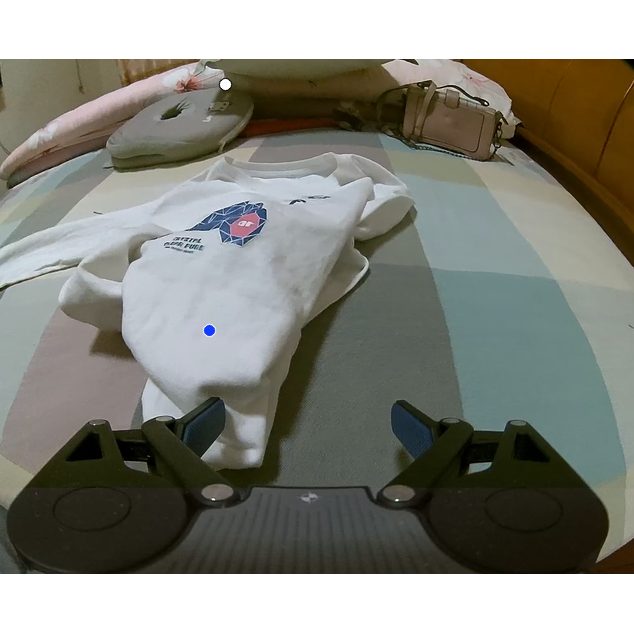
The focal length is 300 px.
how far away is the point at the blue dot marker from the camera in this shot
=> 6.4 inches.
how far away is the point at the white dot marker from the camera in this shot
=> 22.9 inches.
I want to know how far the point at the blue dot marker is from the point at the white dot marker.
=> 29.3 inches.
